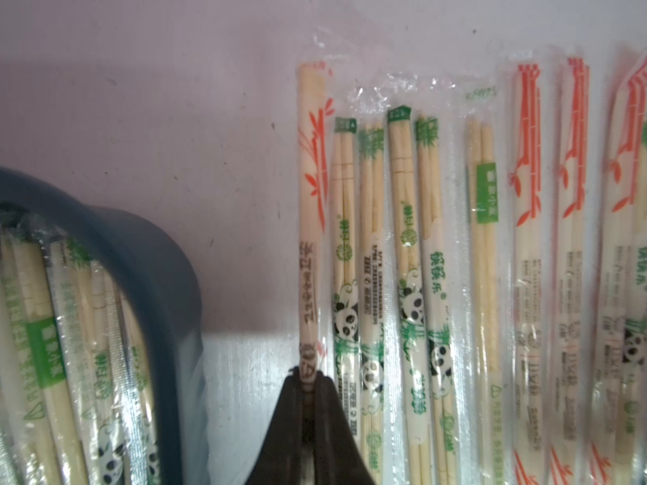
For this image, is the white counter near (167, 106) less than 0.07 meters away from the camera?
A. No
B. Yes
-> A
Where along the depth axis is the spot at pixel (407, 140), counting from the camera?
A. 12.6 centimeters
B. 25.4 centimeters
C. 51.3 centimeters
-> A
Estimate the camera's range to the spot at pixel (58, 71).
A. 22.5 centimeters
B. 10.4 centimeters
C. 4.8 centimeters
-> B
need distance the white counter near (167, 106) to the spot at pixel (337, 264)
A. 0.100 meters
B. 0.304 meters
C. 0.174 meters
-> A
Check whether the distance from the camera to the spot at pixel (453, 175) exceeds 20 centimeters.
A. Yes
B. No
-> B
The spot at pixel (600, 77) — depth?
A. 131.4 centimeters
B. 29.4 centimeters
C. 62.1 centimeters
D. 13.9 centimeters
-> D
